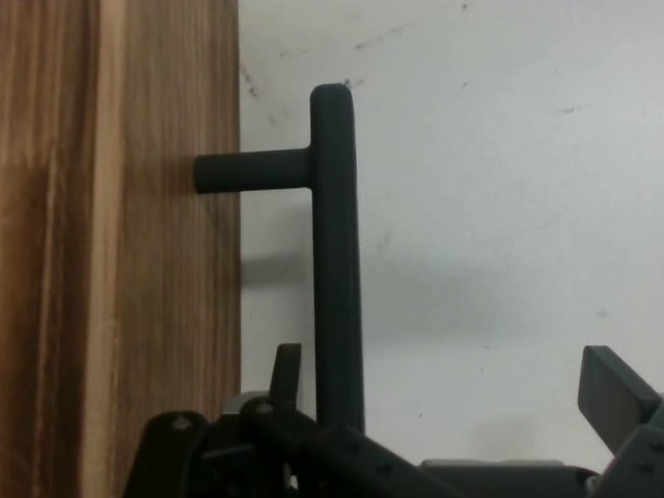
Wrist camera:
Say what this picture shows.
It shows a robot gripper's black fingers near a black bar handle attached to a wooden surface, above a pale, scuffed background.
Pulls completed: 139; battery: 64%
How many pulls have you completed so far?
I have completed 139 pulls.
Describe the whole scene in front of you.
A black bar handle sticks out from a wooden surface with visible grain on the left side of the view. Black gripper fingers reach in from the bottom edge, with one finger on each side of the handle's line. Behind them is a pale, whitish surface with a few scuffs and dark specks.
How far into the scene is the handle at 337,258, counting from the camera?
20 cm
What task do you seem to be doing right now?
I seem to be reaching to grasp a black bar handle, perhaps to pull something open.
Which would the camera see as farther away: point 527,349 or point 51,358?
point 527,349
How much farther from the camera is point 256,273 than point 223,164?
6 cm
